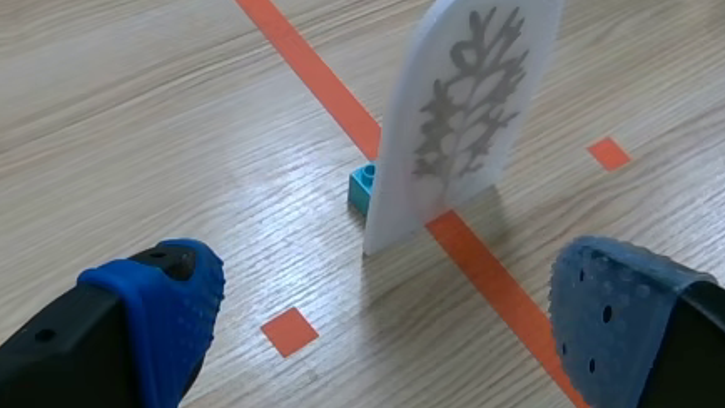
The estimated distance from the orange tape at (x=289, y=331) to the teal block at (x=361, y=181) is 0.08 meters.
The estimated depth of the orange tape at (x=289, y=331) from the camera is 0.31 meters.
